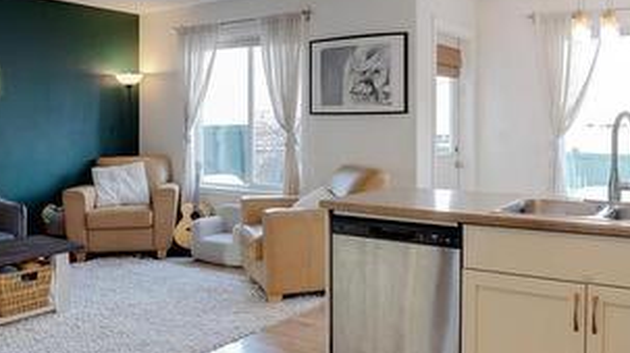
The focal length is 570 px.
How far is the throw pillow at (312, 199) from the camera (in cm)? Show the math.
Edges: (294, 208), (329, 189)
True size ≈ 33.1 cm
Size in the image = √((329 - 294)² + (208 - 189)²) = 40 px
Distance from the camera = focal length · true size / size in the image = 570 · 33.1 / 40 = 471.7 cm
